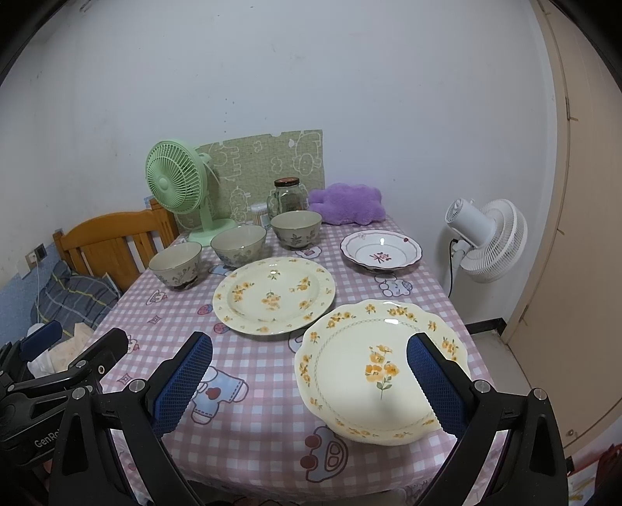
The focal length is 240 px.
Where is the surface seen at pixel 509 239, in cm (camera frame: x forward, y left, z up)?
(48.4, -55.0, 7.5)

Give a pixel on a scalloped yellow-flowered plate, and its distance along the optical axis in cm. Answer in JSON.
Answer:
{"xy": [381, 368], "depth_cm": 27.4}

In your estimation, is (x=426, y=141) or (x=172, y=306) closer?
(x=172, y=306)

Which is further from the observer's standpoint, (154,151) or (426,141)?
(426,141)

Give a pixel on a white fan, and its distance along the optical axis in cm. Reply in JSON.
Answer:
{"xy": [486, 238], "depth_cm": 57.3}

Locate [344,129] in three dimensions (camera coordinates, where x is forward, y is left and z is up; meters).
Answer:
(0.633, -0.107, 0.414)

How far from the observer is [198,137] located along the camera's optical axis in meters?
0.637

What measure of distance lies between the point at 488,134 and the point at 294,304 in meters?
0.889

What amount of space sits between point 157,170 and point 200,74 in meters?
0.370

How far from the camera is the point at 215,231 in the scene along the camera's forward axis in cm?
67.4

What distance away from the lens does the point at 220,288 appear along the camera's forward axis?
40.4 centimetres

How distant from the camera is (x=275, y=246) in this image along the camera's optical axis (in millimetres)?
603

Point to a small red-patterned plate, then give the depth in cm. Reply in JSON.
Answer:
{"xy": [381, 253], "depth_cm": 52.0}

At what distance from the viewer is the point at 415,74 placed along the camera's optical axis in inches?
20.23

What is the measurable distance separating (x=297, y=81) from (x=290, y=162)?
267 mm

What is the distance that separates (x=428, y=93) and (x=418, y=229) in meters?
0.488

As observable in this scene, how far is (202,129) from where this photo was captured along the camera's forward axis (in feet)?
2.051

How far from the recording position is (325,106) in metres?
0.598

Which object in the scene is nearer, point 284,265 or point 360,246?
point 284,265

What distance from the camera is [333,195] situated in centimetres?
67.1
